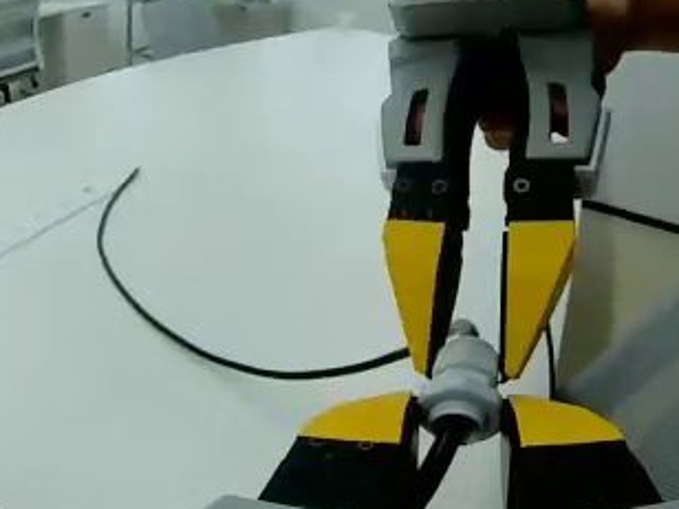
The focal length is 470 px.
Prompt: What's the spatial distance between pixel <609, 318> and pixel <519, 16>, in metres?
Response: roughly 1.788 metres

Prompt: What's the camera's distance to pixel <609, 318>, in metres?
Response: Its depth is about 1.604 metres.

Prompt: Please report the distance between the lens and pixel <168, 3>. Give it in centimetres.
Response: About 155.0 centimetres.

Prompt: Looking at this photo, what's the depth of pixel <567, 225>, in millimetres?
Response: Close to 133 millimetres.

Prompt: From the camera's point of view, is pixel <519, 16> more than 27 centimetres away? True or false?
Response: false

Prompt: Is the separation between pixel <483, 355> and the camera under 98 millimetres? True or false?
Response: false

